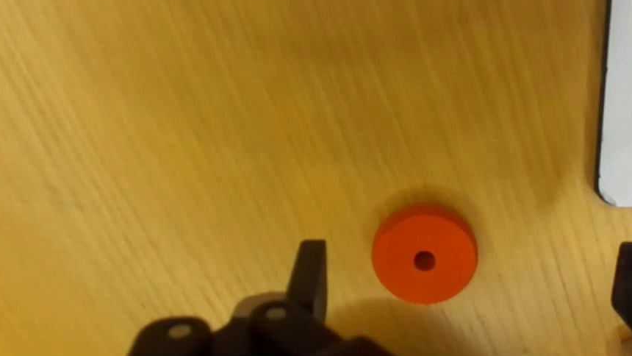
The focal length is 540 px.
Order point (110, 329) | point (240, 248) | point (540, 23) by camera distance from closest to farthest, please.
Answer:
point (540, 23) < point (240, 248) < point (110, 329)

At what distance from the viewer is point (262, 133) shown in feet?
0.620

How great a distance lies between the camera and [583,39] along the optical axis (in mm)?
163

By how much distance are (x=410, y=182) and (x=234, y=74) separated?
0.230 ft

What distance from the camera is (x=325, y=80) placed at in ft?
0.590

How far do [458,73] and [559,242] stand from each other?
0.071m

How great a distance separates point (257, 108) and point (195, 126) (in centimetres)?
2.3

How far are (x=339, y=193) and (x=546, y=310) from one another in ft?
0.294

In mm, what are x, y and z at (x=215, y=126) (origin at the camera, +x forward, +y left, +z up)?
(191, 34, 18)

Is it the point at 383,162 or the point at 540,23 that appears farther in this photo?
the point at 383,162

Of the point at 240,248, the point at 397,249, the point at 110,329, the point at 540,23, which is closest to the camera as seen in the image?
the point at 540,23

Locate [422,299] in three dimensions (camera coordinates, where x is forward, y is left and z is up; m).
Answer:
(0.189, -0.038, -0.044)

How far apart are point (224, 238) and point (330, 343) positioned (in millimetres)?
111

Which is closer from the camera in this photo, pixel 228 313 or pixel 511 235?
pixel 511 235

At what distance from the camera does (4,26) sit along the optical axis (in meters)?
0.192

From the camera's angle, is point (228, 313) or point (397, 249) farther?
point (228, 313)

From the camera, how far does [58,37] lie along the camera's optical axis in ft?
0.624

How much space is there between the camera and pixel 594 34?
6.37 inches

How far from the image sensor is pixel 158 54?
187 millimetres

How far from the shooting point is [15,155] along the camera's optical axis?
0.207 m

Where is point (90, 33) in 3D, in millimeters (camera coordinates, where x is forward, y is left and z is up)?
(188, 74, 48)

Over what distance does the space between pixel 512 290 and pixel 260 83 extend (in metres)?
0.118

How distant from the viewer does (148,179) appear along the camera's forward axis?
202mm
